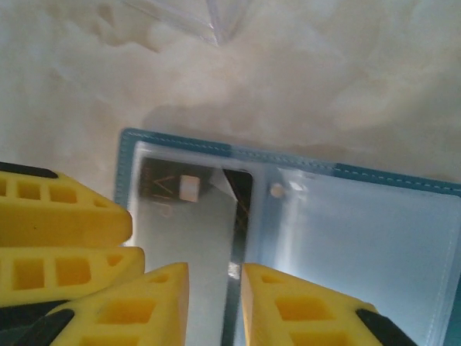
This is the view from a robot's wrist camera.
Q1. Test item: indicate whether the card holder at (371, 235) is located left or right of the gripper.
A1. right

